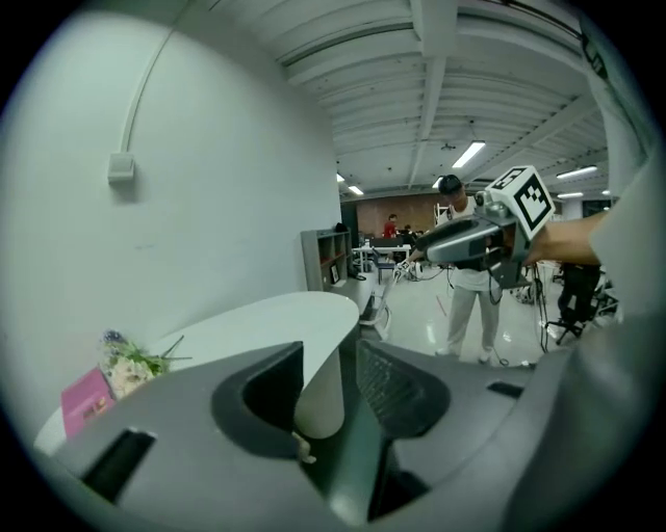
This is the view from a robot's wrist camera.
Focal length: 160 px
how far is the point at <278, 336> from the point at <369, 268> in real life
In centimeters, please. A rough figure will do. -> They're about 437 cm apart.
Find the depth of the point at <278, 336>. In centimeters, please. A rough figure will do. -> It's about 42 cm away.
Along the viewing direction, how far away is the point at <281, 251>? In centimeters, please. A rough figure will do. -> That's 96 cm.
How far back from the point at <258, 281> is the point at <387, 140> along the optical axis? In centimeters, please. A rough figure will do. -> Estimated 153 cm.
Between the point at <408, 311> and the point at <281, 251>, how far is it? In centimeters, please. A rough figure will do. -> My estimate is 219 cm.
